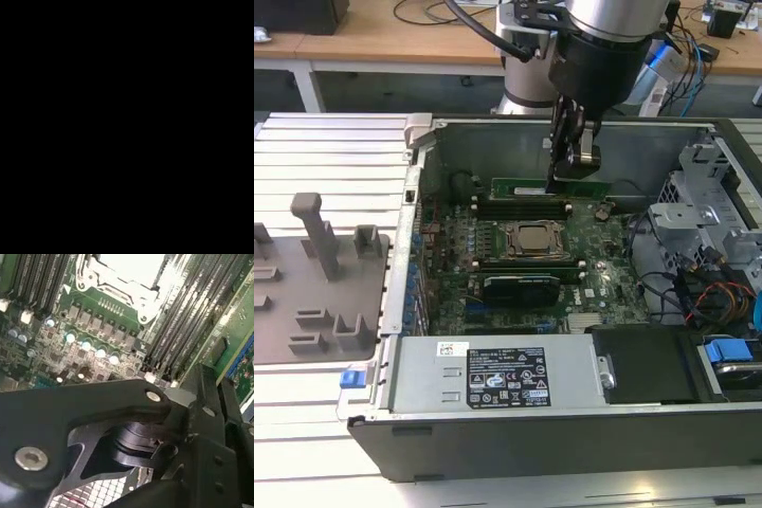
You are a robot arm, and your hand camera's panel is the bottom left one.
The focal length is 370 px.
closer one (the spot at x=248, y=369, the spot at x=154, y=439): The spot at x=154, y=439
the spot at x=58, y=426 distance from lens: 89 mm
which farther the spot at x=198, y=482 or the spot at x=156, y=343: The spot at x=156, y=343
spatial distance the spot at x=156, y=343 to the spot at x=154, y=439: 201 mm
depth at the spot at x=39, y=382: 367 mm
